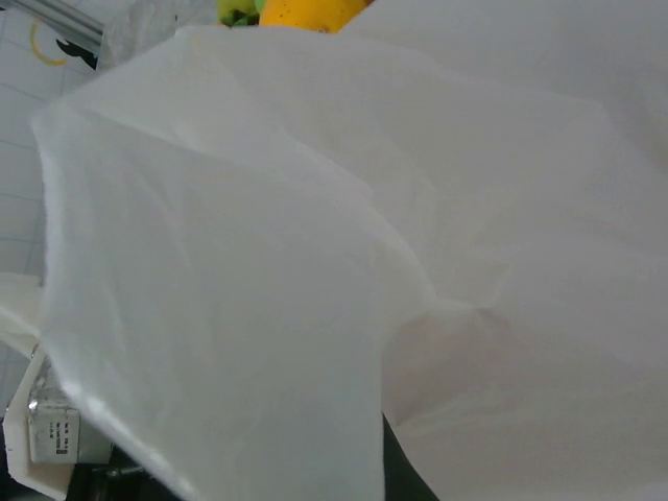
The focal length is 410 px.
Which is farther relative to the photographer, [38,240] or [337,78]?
[38,240]

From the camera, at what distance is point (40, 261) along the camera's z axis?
688 mm

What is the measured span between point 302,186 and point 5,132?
70.0 centimetres

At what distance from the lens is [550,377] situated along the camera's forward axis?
0.666ft

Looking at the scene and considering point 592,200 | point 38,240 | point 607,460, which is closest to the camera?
point 607,460

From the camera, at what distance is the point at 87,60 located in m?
0.745

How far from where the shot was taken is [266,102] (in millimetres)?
232

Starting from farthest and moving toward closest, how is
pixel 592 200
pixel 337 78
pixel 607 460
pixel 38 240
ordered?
pixel 38 240 → pixel 337 78 → pixel 592 200 → pixel 607 460

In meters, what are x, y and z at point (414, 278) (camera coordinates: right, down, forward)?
(0.041, 0.014, 0.217)

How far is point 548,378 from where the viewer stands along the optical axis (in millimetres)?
203

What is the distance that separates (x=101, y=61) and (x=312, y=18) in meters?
0.615

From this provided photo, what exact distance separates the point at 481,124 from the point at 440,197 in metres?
0.047

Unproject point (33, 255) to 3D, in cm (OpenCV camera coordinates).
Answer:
(-51.2, 0.7, 68.0)

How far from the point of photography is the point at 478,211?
0.731ft

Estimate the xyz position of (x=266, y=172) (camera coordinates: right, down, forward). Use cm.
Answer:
(-3.7, -4.0, 21.0)

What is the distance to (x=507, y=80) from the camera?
227mm

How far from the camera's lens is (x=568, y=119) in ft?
0.722

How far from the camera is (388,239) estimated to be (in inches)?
8.48

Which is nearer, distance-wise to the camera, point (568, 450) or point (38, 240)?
point (568, 450)

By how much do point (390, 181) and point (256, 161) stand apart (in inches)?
2.92

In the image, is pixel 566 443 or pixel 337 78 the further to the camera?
pixel 337 78

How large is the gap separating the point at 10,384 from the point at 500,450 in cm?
77.1

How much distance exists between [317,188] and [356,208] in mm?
23
